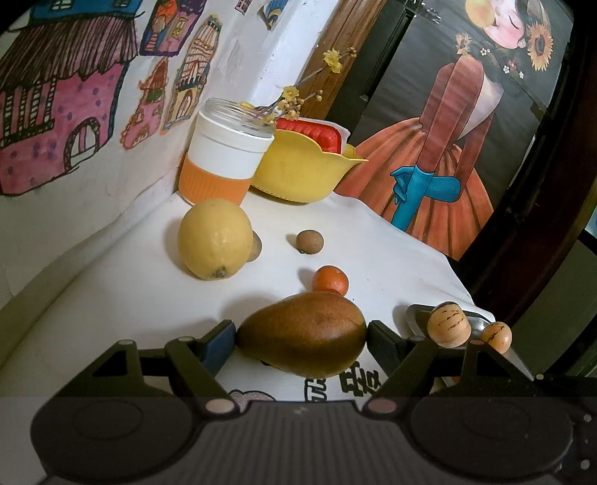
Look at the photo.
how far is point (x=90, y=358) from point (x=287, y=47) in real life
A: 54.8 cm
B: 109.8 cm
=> A
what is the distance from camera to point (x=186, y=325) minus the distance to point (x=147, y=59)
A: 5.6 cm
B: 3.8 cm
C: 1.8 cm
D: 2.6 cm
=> A
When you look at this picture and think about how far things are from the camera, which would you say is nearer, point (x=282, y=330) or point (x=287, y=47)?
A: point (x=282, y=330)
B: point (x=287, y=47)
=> A
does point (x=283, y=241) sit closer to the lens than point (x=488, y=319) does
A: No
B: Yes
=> B
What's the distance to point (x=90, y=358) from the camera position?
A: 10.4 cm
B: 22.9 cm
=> A
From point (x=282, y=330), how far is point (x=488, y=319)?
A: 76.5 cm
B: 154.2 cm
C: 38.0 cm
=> C
